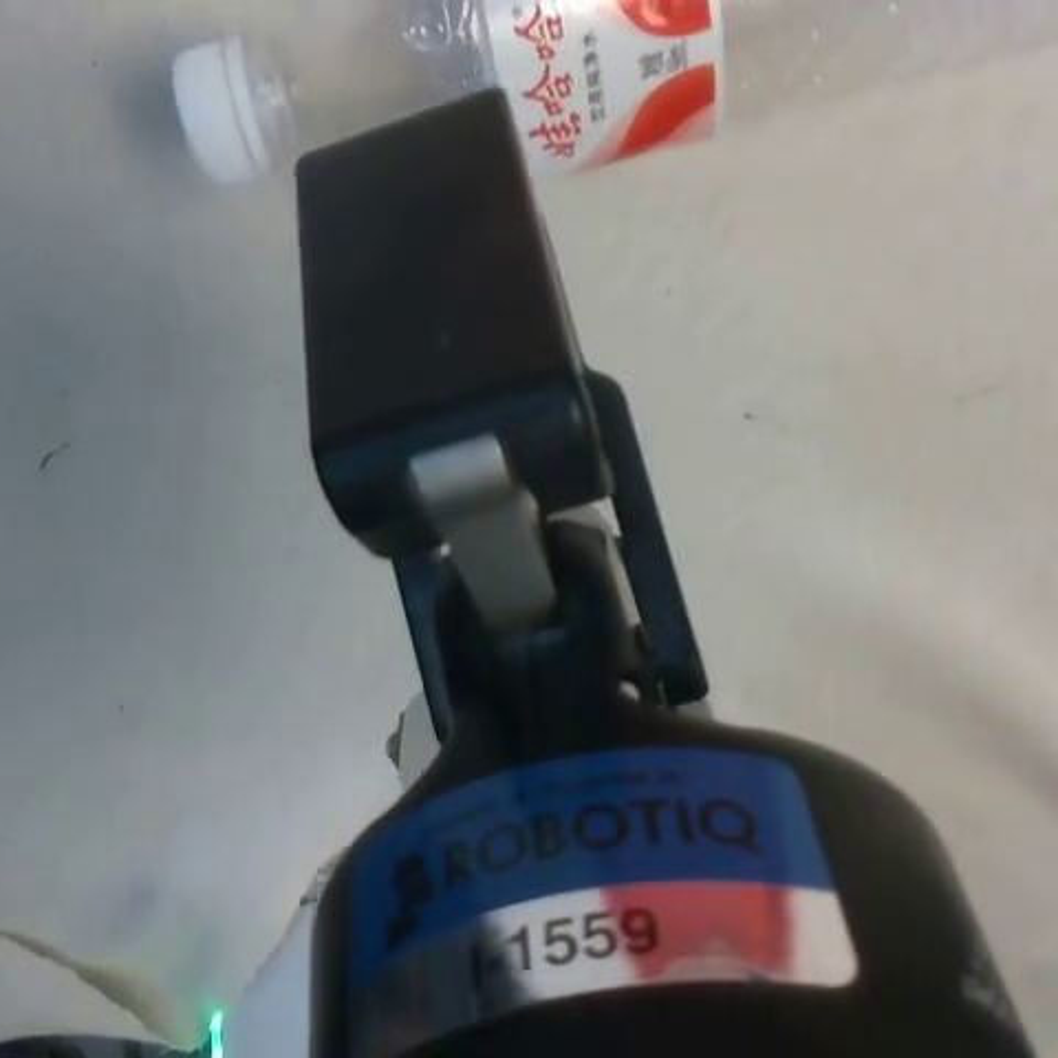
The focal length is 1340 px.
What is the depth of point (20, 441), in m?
0.43
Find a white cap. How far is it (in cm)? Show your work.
Pixel: (232, 106)
Edges: (181, 124), (255, 104)
Size in pixels = sqrt((255 - 181)^2 + (124 - 104)^2) = 77 px
Physical size ≈ 1.8 cm
Distance from the camera = focal length * physical size / size in pixels = 1340 * 1.8 / 77 = 31.3 cm
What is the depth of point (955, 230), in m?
0.40
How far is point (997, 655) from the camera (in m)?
0.53
